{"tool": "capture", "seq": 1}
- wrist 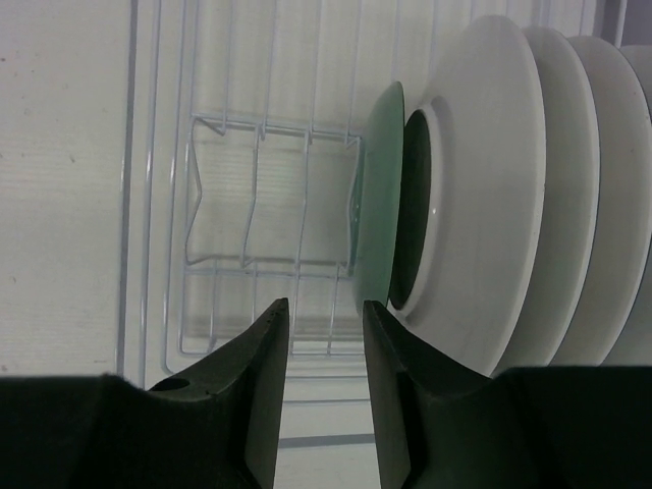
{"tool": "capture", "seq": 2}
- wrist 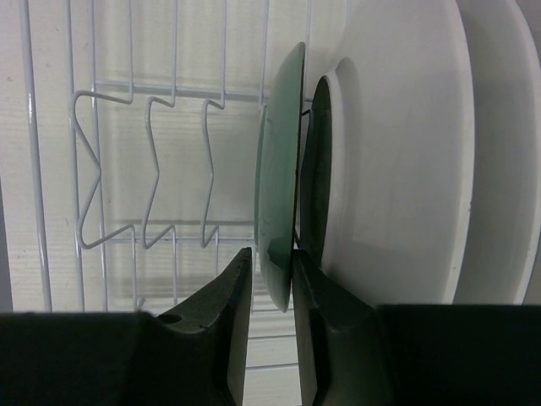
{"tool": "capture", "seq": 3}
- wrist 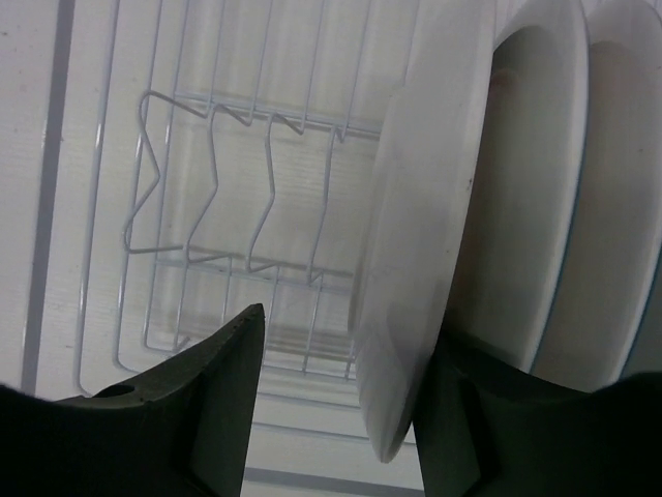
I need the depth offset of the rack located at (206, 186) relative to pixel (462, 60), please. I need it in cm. 17.5
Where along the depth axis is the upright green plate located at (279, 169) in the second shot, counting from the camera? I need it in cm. 13.2
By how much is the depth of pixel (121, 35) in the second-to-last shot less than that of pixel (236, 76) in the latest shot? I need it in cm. 4.5
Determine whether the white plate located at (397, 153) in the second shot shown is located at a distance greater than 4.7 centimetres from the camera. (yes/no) yes
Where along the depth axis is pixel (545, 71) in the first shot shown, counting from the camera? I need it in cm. 15.6
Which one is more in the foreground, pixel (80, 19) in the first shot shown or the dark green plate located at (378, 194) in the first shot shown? dark green plate located at (378, 194) in the first shot shown
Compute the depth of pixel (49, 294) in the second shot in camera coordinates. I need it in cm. 25.2
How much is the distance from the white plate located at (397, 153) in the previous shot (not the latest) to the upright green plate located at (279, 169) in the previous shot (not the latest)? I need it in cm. 4.8
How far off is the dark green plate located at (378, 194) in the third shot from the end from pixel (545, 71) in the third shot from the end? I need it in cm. 8.2
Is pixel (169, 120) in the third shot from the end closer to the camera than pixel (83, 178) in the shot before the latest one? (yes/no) no
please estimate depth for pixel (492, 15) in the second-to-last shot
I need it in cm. 9.9
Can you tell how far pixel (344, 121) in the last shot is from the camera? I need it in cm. 28.0
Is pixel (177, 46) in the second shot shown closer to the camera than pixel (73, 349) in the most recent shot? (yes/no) yes
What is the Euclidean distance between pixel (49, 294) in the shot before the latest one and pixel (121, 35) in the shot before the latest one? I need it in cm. 20.0
